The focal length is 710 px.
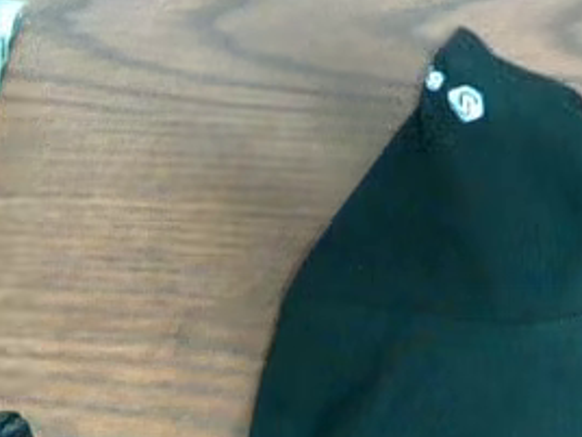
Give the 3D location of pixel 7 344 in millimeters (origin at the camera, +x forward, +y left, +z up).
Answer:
(318, 125, -55)

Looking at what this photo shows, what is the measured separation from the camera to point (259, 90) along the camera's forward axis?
0.374m

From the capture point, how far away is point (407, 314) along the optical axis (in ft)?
1.051

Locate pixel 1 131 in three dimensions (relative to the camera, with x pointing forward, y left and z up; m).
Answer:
(0.363, 0.147, 0.044)

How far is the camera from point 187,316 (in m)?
0.323

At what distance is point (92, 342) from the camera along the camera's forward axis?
0.318m

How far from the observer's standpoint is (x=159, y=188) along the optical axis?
350 millimetres

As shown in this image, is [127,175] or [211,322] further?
[127,175]

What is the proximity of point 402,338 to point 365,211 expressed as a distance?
0.209ft

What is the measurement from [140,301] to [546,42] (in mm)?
259

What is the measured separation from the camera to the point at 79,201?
347 mm

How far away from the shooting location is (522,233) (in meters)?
0.333

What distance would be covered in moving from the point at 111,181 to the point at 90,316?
0.068 m

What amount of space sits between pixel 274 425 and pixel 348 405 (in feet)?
0.106

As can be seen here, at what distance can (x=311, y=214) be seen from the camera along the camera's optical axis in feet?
1.128

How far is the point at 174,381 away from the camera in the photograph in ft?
1.019

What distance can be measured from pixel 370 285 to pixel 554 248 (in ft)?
0.296

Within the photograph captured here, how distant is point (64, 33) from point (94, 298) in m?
0.155

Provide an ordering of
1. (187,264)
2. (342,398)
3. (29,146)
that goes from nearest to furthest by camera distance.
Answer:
(342,398)
(187,264)
(29,146)

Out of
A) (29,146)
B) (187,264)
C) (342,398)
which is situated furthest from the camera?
(29,146)

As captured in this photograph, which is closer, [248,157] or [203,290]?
[203,290]

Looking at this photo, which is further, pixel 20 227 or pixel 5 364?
pixel 20 227

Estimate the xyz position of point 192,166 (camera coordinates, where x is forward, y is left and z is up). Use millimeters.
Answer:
(355, 49, 26)
